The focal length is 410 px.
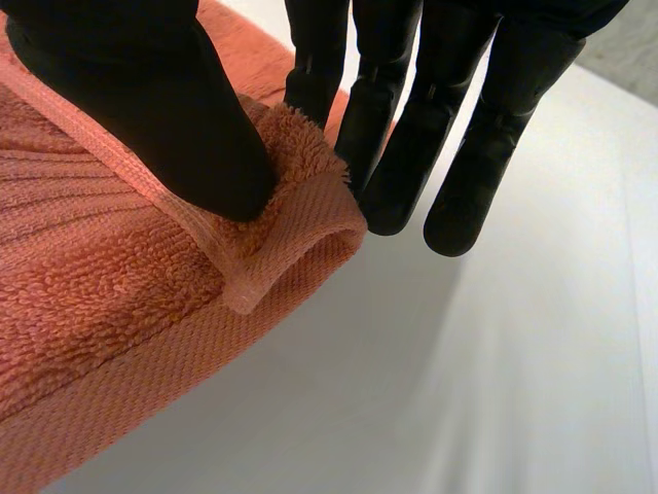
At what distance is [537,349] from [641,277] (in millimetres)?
108

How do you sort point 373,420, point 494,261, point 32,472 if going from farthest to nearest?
point 494,261, point 373,420, point 32,472

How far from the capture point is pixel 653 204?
0.939 feet

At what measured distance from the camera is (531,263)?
7.65 inches

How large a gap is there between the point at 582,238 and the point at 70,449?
24.7 centimetres

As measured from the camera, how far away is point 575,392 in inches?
6.13

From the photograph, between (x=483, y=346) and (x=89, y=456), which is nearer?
(x=89, y=456)

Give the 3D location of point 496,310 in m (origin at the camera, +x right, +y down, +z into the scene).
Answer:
(0.071, 0.028, 0.168)

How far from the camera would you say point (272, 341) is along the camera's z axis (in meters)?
0.129

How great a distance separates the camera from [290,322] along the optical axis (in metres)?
0.135

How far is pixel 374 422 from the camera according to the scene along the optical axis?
12.4cm

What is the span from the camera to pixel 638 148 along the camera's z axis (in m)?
0.353

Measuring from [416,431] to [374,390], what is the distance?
0.018 meters

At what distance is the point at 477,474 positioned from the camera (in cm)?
12.4

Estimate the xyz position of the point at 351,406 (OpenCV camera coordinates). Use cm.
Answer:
(0.8, 5.0, 12.4)

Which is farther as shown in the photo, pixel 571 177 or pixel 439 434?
pixel 571 177

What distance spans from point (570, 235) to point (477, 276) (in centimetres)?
8.4

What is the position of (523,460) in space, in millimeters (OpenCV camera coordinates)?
(65, 71, 132)

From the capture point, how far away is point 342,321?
0.142 m

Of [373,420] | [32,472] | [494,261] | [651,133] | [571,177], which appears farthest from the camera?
[651,133]

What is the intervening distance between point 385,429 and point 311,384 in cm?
2.6

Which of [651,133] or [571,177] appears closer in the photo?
[571,177]

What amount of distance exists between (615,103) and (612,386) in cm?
38.8
